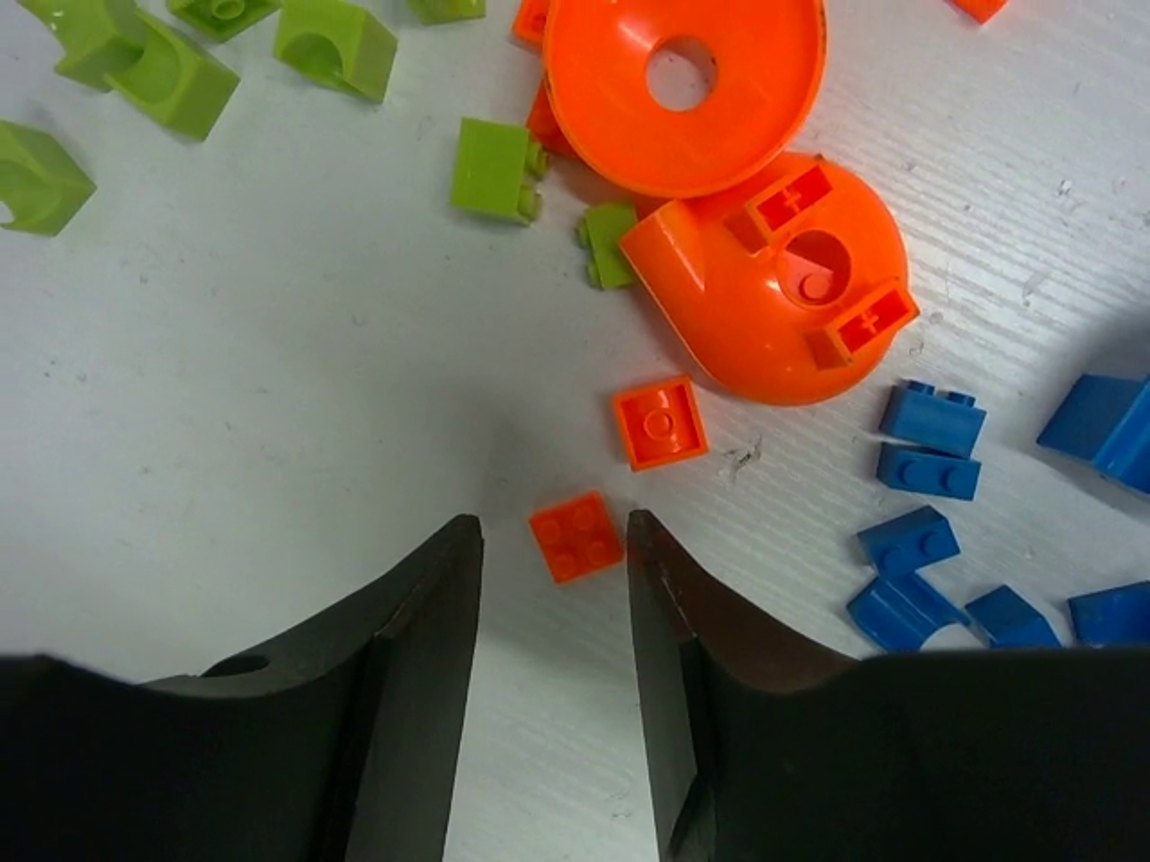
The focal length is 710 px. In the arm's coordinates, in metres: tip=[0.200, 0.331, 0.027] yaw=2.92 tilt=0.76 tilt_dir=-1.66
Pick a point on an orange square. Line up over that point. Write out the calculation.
Orange square: at (577, 537)
Spot straight below the gripper: (555, 524)
Error right in the image ≈ 0.005 m
Error up in the image ≈ -0.003 m
Image right, in the arm's axes = (cos(yaw), sin(yaw)) = (cos(2.92), sin(2.92)) = (-0.976, 0.220)
Image up, in the arm's axes = (-sin(yaw), cos(yaw)) = (-0.220, -0.976)
Move = error right · image right + error up · image up = 0.005 · (-0.976, 0.220) + (-0.003) · (-0.220, -0.976) = (-0.004, 0.004) m
Target = tip + move = (0.200, 0.331) + (-0.004, 0.004) = (0.196, 0.335) m
Length of the move = √((-0.004)² + 0.004²) = 0.006 m
Already lined up (within 0.02 m)? 0.006 < 0.02, so yes
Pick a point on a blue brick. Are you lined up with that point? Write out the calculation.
Blue brick: at (928, 421)
Spot straight below the gripper: (555, 524)
Error right in the image ≈ 0.073 m
Error up in the image ≈ 0.023 m
Image right, in the arm's axes = (cos(yaw), sin(yaw)) = (cos(2.92), sin(2.92)) = (-0.976, 0.220)
Image up, in the arm's axes = (-sin(yaw), cos(yaw)) = (-0.220, -0.976)
Move = error right · image right + error up · image up = 0.073 · (-0.976, 0.220) + 0.023 · (-0.220, -0.976) = (-0.076, -0.006) m
Target = tip + move = (0.200, 0.331) + (-0.076, -0.006) = (0.124, 0.325) m
Length of the move = √((-0.076)² + (-0.006)²) = 0.076 m
Lined up (within 0.02 m)? 0.076 ≥ 0.02, so no
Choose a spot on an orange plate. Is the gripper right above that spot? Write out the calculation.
Orange plate: at (656, 151)
Spot straight below the gripper: (555, 524)
Error right in the image ≈ 0.023 m
Error up in the image ≈ 0.073 m
Image right, in the arm's axes = (cos(yaw), sin(yaw)) = (cos(2.92), sin(2.92)) = (-0.976, 0.220)
Image up, in the arm's axes = (-sin(yaw), cos(yaw)) = (-0.220, -0.976)
Move = error right · image right + error up · image up = 0.023 · (-0.976, 0.220) + 0.073 · (-0.220, -0.976) = (-0.039, -0.066) m
Target = tip + move = (0.200, 0.331) + (-0.039, -0.066) = (0.161, 0.265) m
Length of the move = √((-0.039)² + (-0.066)²) = 0.077 m
Lined up (within 0.02 m)? 0.077 ≥ 0.02, so no
